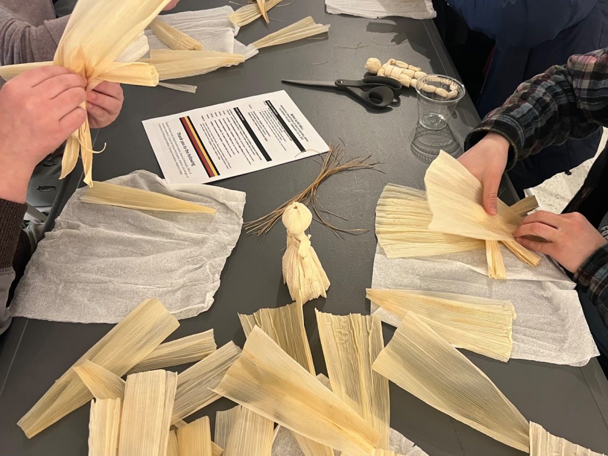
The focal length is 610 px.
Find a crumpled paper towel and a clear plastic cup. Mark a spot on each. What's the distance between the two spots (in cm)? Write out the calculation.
Crumpled paper towel: pixel (130, 256), depth ≈ 80.1 cm
Clear plastic cup: pixel (437, 100), depth ≈ 98.8 cm
Difference across the image ≈ 51.1 cm
Depth difference = 98.8 - 80.1 = 18.7 cm
Straight-line distance = √(difference across the image² + depth difference²) = √(51.1² + 18.7²) = 54.4 cm
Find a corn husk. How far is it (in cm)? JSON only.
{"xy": [106, 356], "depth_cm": 70.9}
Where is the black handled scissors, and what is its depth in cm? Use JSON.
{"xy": [363, 89], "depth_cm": 105.3}
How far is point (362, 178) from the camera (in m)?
0.91
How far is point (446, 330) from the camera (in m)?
0.73
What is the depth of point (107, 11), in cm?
78.8
